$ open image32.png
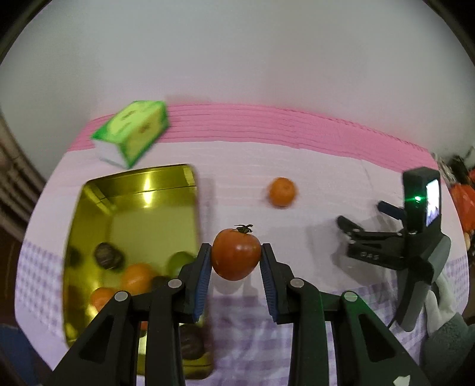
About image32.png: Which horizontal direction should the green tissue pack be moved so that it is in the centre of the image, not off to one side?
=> Right.
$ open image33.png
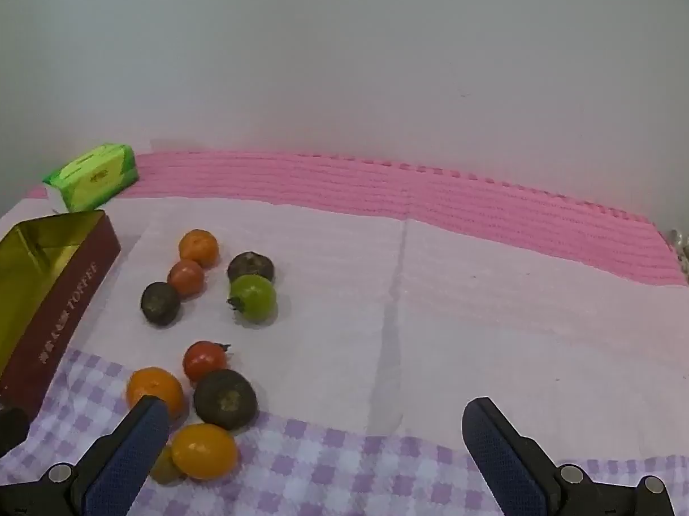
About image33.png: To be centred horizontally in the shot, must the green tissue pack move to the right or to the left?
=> Right.
